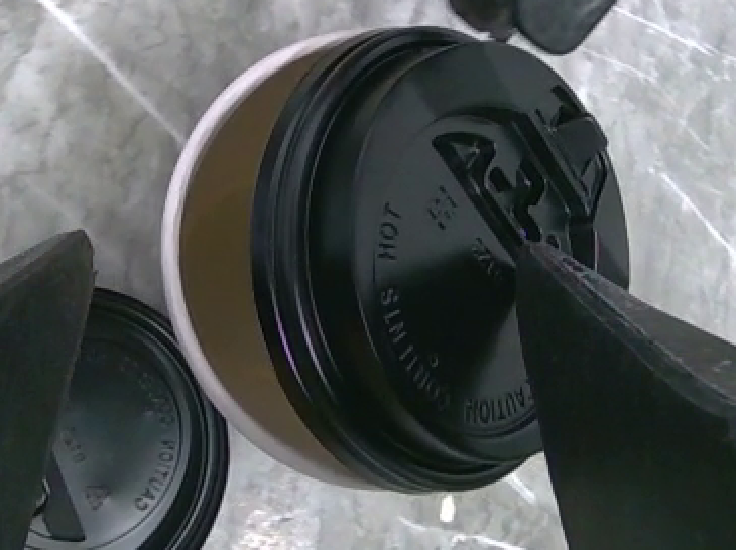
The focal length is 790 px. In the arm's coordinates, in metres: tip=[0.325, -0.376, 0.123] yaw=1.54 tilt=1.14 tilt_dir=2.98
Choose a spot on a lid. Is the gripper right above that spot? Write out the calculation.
Lid: at (130, 496)
Spot straight below the gripper: (300, 257)
Offset right in the picture ≈ -0.023 m
Offset up in the picture ≈ -0.059 m
Picture right, in the arm's axes = (cos(yaw), sin(yaw)) = (cos(1.54), sin(1.54)) = (0.031, 1.000)
Picture up, in the arm's axes = (-sin(yaw), cos(yaw)) = (-1.000, 0.031)
Move = offset right × picture right + offset up × picture up = -0.023 × (0.031, 1.000) + (-0.059) × (-1.000, 0.031) = (0.058, -0.025) m
Target = tip + move = (0.325, -0.376) + (0.058, -0.025) = (0.383, -0.401) m
Distance to move = √(0.058² + (-0.025)²) = 0.063 m
Lined up (within 0.02 m)? 0.063 ≥ 0.02, so no
